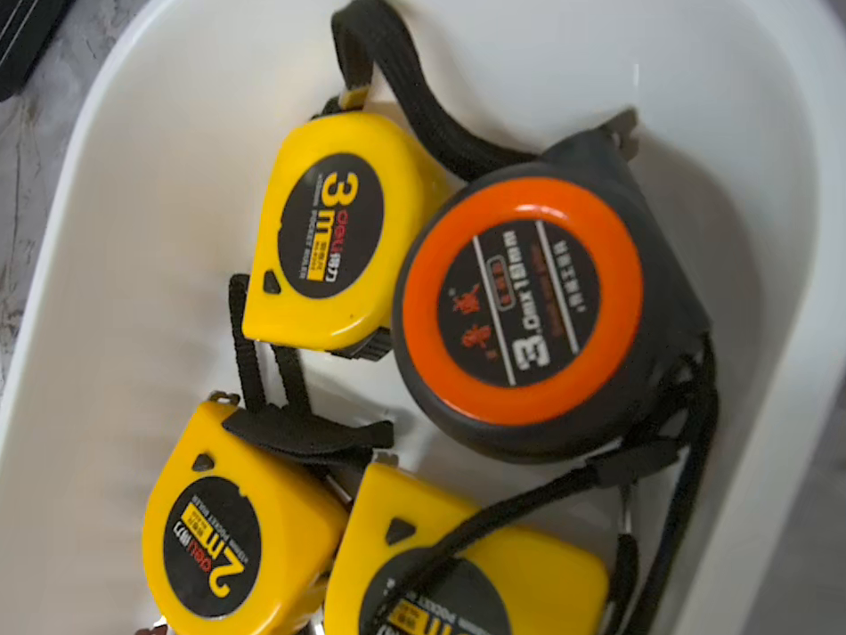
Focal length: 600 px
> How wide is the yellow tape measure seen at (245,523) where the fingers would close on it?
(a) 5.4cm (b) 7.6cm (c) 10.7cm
(a) 5.4cm
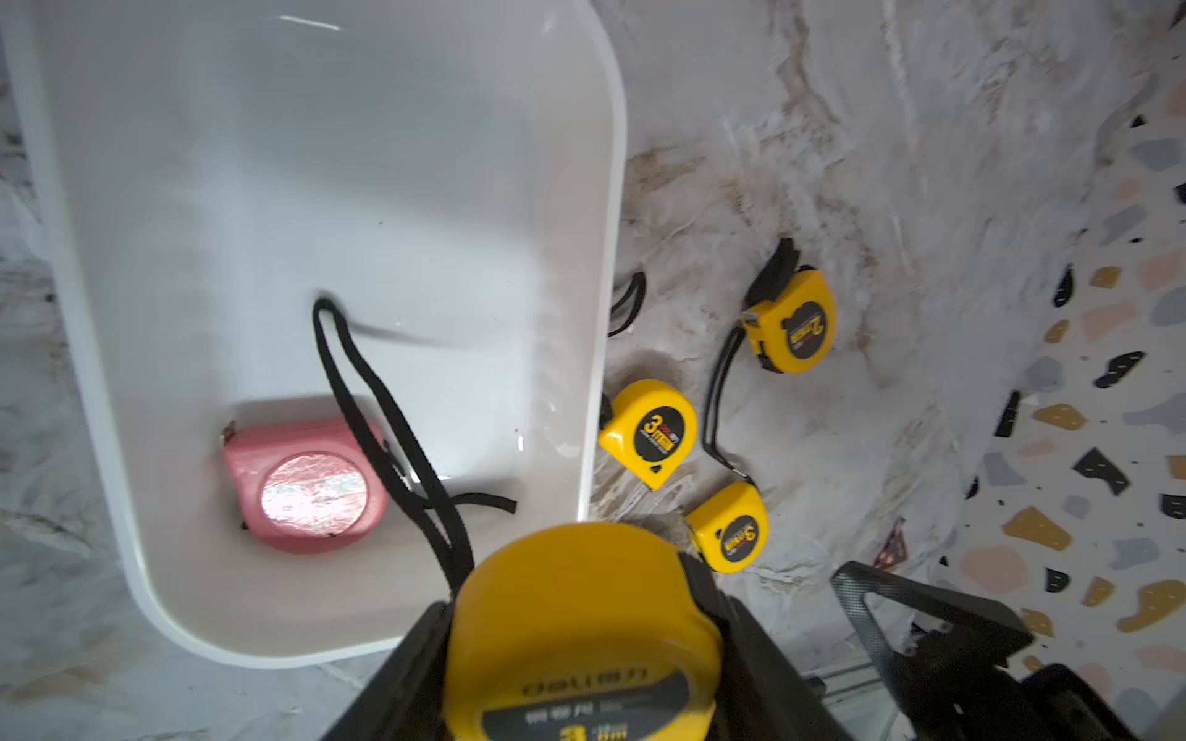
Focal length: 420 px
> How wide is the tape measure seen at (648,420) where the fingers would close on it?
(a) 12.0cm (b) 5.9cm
(b) 5.9cm
